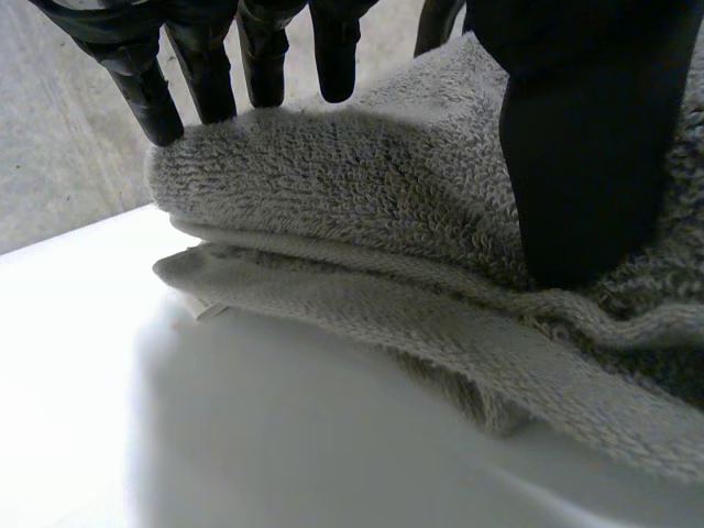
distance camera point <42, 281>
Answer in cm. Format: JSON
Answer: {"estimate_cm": 42.4}
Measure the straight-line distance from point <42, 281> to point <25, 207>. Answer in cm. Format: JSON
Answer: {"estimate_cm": 14.4}
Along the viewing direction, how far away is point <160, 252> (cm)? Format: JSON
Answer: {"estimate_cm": 45.4}
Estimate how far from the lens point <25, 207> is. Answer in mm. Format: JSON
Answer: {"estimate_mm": 508}
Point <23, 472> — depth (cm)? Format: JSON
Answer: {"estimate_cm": 23.4}
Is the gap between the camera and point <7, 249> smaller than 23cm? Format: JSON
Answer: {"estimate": false}
